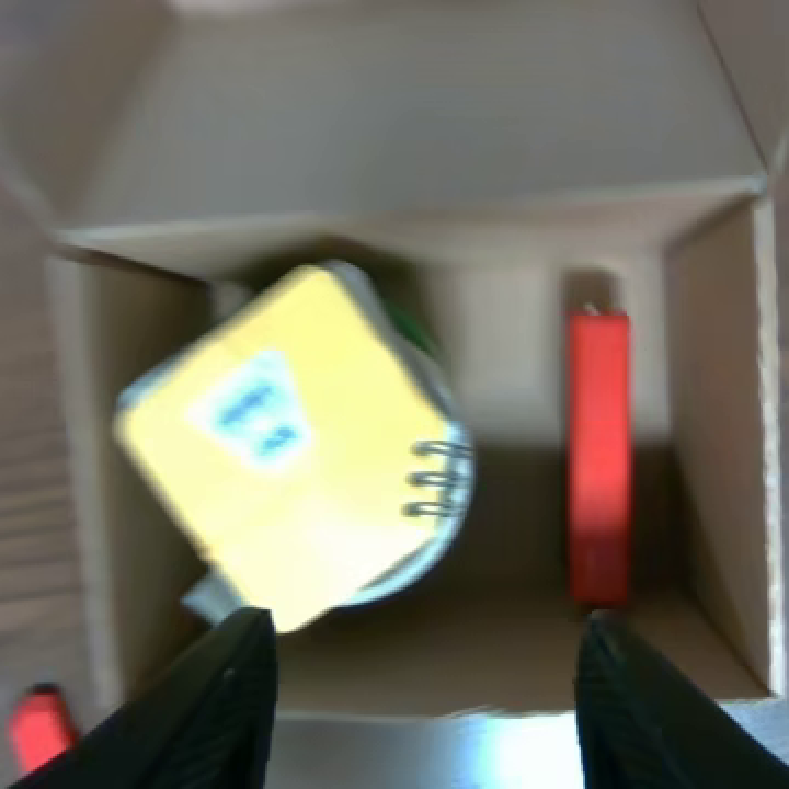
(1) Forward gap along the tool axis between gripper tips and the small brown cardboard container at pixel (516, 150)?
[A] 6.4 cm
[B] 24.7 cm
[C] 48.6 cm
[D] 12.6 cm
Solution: D
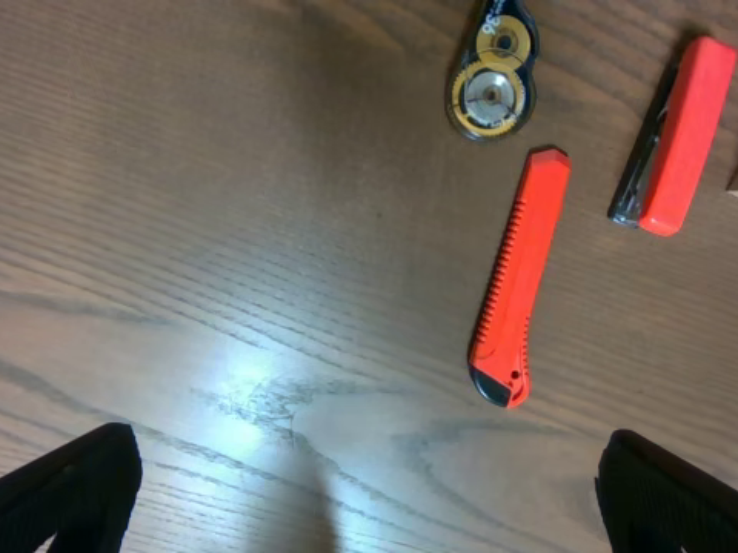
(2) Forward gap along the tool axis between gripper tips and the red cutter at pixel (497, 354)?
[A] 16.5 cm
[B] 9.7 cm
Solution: A
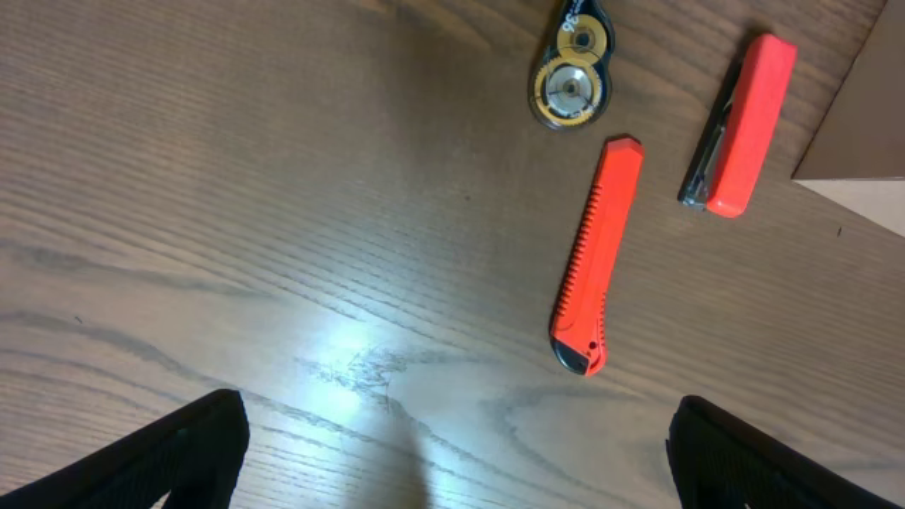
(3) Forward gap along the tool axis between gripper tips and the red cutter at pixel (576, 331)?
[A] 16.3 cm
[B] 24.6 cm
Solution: A
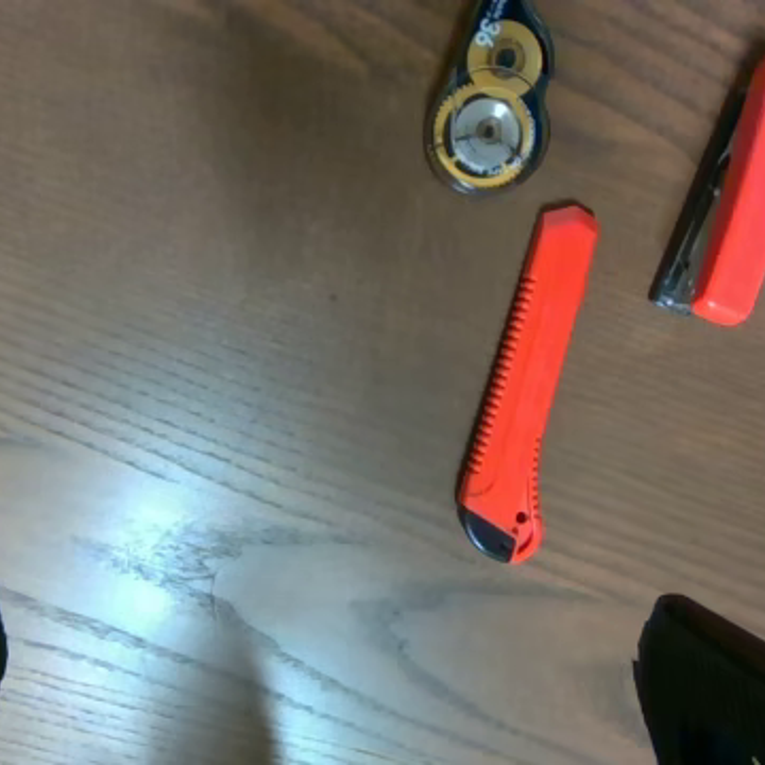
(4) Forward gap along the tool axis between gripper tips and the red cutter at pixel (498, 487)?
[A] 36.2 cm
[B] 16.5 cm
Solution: B
